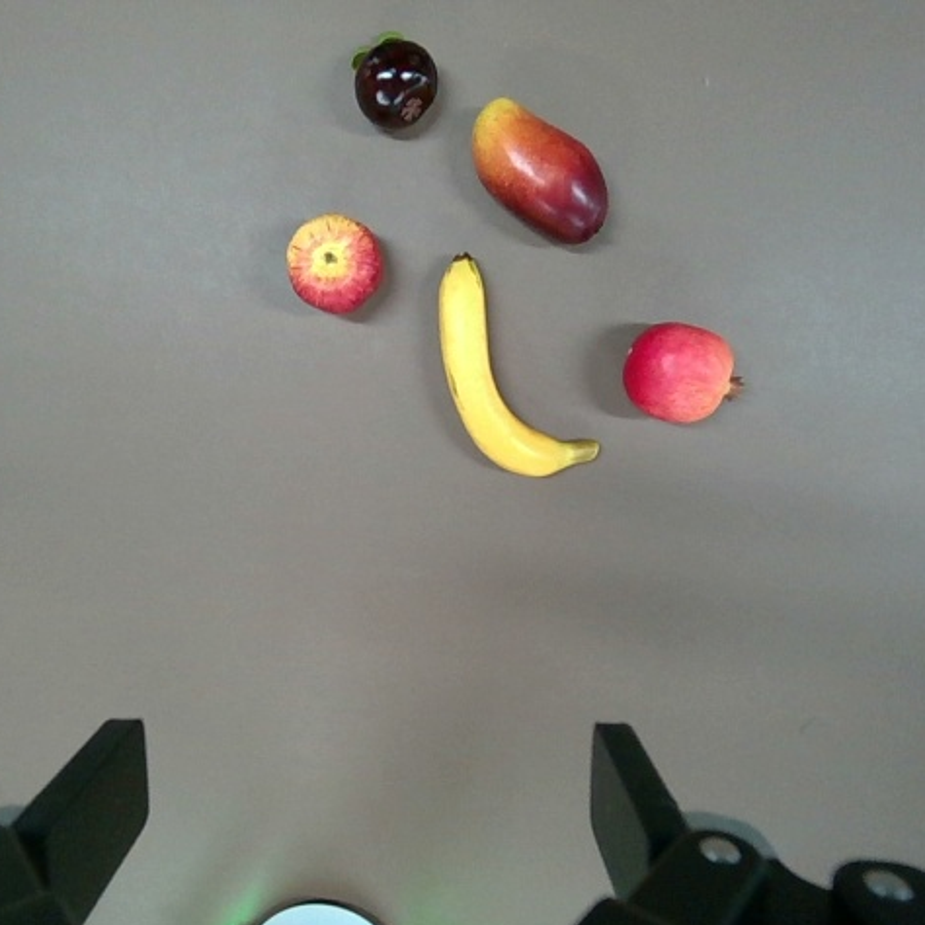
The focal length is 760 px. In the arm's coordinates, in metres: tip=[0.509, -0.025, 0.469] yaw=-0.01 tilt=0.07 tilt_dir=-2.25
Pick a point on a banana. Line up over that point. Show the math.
Banana: pixel (529, 453)
Where the gripper would land: (428, 470)
Gap right in the image ≈ 0.081 m
Gap up in the image ≈ 0.017 m
Image right, in the arm's axes = (cos(yaw), sin(yaw)) = (cos(-0.01), sin(-0.01)) = (1.000, -0.010)
Image up, in the arm's axes = (-sin(yaw), cos(yaw)) = (0.010, 1.000)
Move = gap right · image right + gap up · image up = 0.081 · (1.000, -0.010) + 0.017 · (0.010, 1.000) = (0.081, 0.016) m
New position = tip + move = (0.509, -0.025) + (0.081, 0.016) = (0.590, -0.009) m
Length of the move = √(0.081² + 0.016²) = 0.083 m
Lined up to begin with (within 0.02 m)? 0.083 ≥ 0.02, so no
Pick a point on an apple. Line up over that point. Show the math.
Apple: pixel (334, 248)
Where the gripper would land: (428, 470)
Gap right in the image ≈ -0.064 m
Gap up in the image ≈ 0.171 m
Image right, in the arm's axes = (cos(yaw), sin(yaw)) = (cos(-0.01), sin(-0.01)) = (1.000, -0.010)
Image up, in the arm's axes = (-sin(yaw), cos(yaw)) = (0.010, 1.000)
Move = gap right · image right + gap up · image up = -0.064 · (1.000, -0.010) + 0.171 · (0.010, 1.000) = (-0.062, 0.172) m
New position = tip + move = (0.509, -0.025) + (-0.062, 0.172) = (0.447, 0.147) m
Length of the move = √((-0.062)² + 0.172²) = 0.183 m
Lined up to begin with (within 0.02 m)? 0.183 ≥ 0.02, so no
